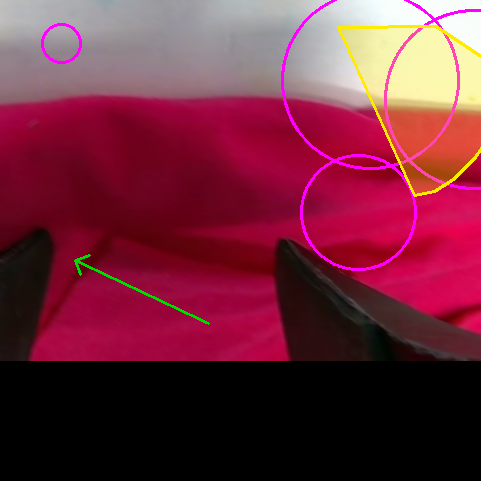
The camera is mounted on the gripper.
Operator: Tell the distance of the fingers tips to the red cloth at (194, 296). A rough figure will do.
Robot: 4 centimetres
